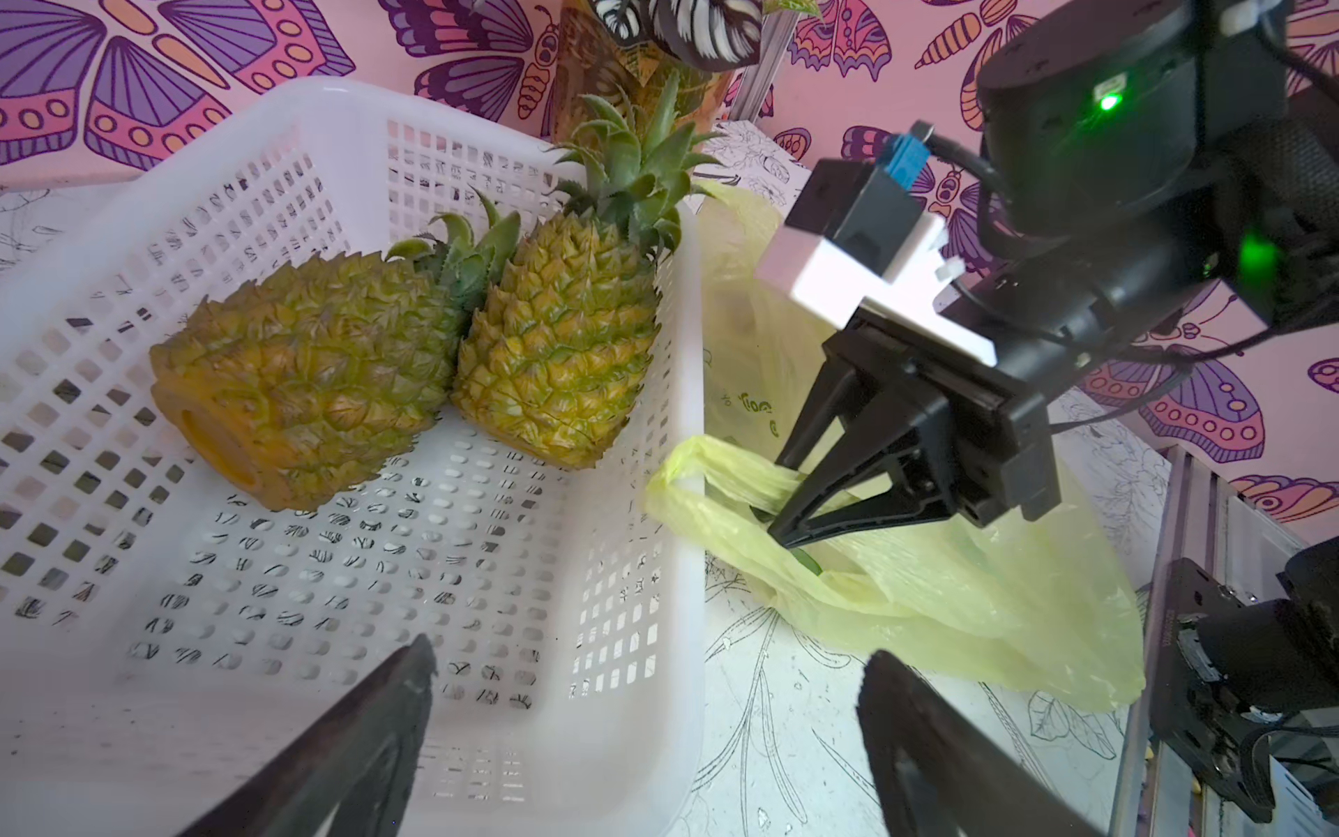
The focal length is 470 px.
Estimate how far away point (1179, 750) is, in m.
0.320
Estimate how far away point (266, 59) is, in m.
0.367
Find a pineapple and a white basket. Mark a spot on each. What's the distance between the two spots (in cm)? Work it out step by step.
Pineapple: at (555, 350), depth ≈ 22.7 cm
White basket: at (197, 614), depth ≈ 21.2 cm
Difference in the image plane ≈ 19.5 cm
Depth difference = 22.7 − 21.2 = 1.5 cm
Total distance = √(difference in the image plane² + depth difference²) = √(19.5² + 1.5²) = 19.6 cm
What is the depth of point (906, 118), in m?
0.646
